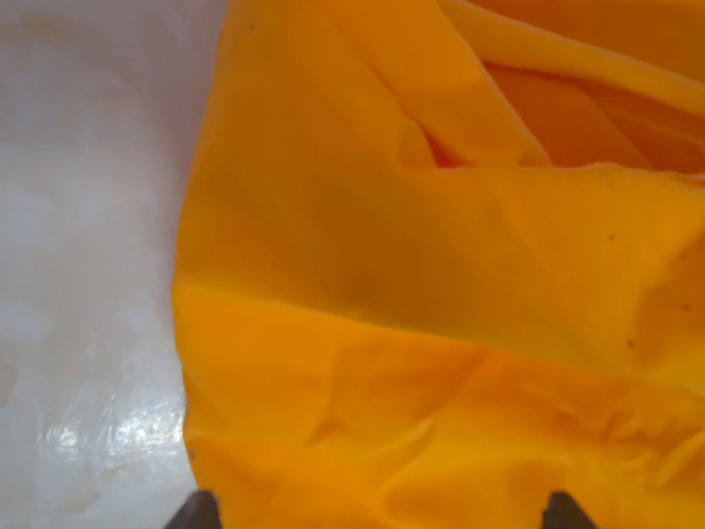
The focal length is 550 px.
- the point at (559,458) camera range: 19.4 centimeters
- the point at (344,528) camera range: 19.2 centimeters
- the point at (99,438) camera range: 19.5 centimeters
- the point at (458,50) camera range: 15.6 centimeters
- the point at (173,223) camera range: 18.3 centimeters
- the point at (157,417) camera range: 19.8 centimeters
